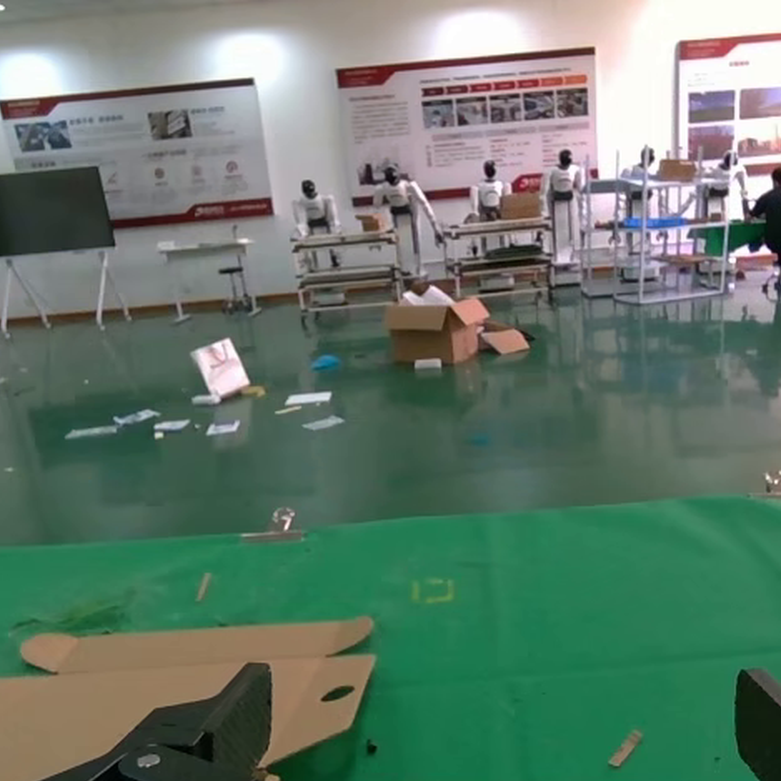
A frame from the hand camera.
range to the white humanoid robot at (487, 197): 648.4cm.
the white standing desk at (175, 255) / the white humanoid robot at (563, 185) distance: 393.1cm.
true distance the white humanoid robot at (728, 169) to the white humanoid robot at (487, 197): 232.7cm.
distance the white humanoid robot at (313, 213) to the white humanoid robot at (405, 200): 92.1cm.
